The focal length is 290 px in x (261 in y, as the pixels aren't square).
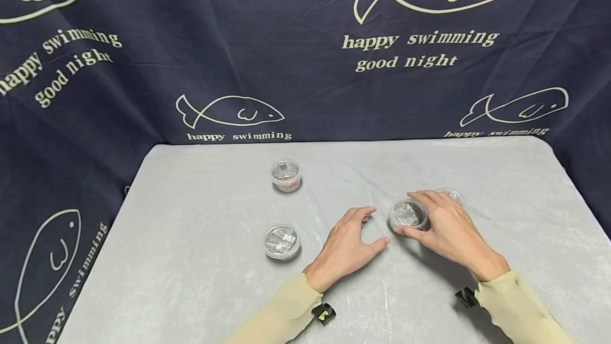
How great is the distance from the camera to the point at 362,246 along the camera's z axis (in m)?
0.479

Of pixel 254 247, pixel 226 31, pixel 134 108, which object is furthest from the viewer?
pixel 134 108

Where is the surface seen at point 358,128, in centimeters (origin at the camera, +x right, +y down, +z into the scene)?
(12.7, -11.4, 67.3)

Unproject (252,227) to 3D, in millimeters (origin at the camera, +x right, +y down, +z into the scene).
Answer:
(-108, 127, 609)

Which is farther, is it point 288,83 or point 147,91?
point 147,91

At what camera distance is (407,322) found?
48.3cm

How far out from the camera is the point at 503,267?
0.393 metres

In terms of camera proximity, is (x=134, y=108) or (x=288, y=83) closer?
(x=288, y=83)

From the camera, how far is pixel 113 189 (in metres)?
0.656

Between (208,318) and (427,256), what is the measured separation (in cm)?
41.1

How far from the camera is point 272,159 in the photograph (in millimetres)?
723

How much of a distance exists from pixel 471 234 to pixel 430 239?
61 millimetres

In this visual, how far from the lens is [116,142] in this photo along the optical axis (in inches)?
25.66

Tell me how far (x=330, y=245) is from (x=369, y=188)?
212 millimetres

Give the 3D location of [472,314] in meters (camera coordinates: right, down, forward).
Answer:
(0.281, 0.265, 0.477)

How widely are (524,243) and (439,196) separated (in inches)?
8.64

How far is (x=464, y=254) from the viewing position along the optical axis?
41.4 cm

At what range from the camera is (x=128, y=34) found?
49.2 centimetres

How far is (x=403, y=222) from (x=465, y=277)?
159 mm

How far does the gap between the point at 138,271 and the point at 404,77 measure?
25.58 inches

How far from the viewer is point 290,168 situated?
621 mm

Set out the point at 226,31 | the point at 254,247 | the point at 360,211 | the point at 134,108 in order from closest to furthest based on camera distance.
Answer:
1. the point at 226,31
2. the point at 360,211
3. the point at 254,247
4. the point at 134,108
